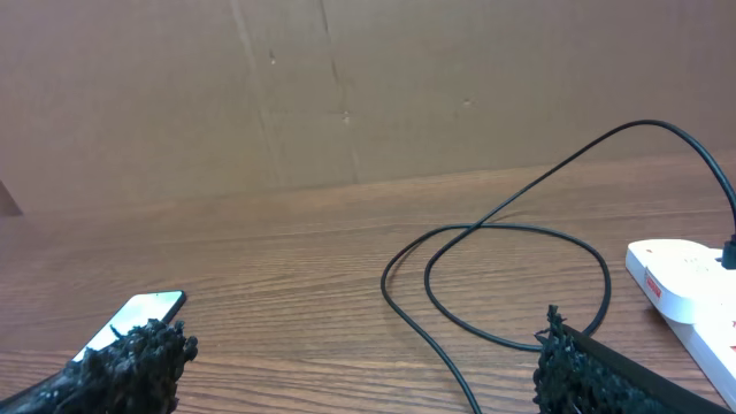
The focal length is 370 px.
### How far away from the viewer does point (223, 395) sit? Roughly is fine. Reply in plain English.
Looks like 313 millimetres.

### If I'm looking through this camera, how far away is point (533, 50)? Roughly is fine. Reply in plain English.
I'd estimate 519 millimetres.

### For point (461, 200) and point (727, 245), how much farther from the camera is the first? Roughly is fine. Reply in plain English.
280 millimetres.

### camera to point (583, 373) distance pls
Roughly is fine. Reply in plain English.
77 millimetres from the camera.

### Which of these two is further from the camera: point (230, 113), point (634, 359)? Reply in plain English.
Point (230, 113), by depth.

